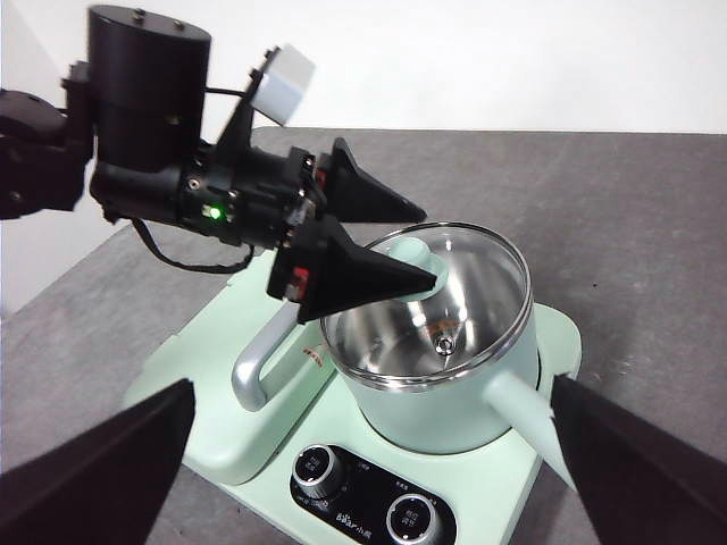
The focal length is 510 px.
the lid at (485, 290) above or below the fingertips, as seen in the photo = above
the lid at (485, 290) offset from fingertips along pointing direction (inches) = 10
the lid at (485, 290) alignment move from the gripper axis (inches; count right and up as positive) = (3, -3)
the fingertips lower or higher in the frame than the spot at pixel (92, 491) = higher
